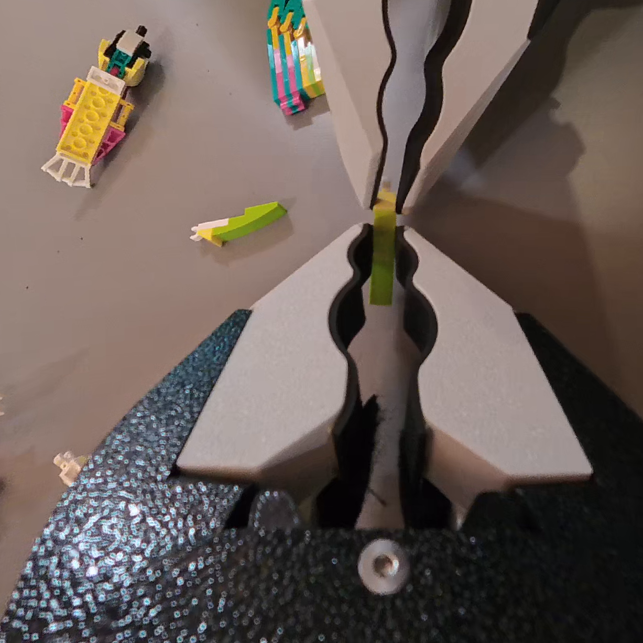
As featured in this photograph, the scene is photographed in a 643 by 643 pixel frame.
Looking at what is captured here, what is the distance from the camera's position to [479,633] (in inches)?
1.84

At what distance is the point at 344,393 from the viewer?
7.8 cm

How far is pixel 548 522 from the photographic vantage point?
58mm

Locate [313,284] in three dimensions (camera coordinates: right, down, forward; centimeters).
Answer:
(-0.1, -1.0, 10.5)

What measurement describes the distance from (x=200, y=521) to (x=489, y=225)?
0.13 meters

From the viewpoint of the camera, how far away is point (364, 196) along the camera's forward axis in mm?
138

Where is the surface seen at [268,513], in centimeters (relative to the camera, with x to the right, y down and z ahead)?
(-0.7, 2.6, 6.3)

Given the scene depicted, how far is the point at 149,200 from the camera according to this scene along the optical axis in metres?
0.23

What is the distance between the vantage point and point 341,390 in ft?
0.26

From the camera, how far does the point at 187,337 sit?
19.4 centimetres

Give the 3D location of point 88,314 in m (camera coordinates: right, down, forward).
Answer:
(-0.110, -0.006, 0.222)

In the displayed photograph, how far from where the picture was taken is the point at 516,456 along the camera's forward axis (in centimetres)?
6.5

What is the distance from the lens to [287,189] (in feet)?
0.62
